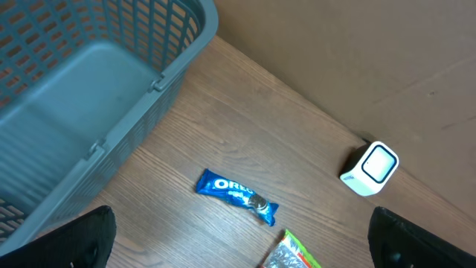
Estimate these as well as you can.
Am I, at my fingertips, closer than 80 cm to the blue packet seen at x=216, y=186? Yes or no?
yes

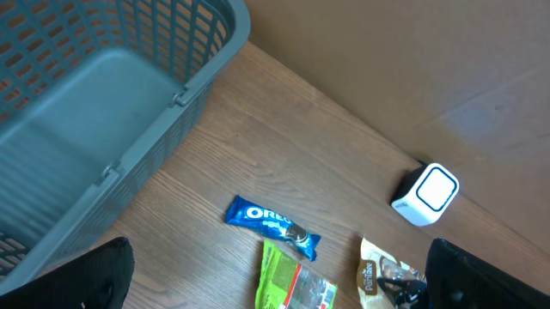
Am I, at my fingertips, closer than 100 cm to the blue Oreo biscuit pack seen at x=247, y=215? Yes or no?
yes

